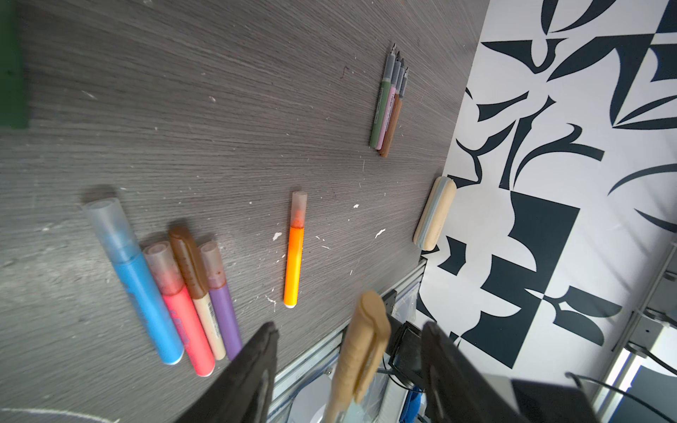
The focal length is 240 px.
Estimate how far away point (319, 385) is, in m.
0.38
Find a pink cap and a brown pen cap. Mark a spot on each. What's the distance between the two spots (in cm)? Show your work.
Pink cap: pixel (158, 254), depth ≈ 15.9 cm
Brown pen cap: pixel (187, 253), depth ≈ 17.1 cm
Difference across the image ≈ 1.1 cm
Depth difference = 17.1 − 15.9 = 1.2 cm
Straight-line distance = √(difference across the image² + depth difference²) = √(1.1² + 1.2²) = 1.6 cm
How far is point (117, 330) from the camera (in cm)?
16.4
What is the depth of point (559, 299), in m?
0.56
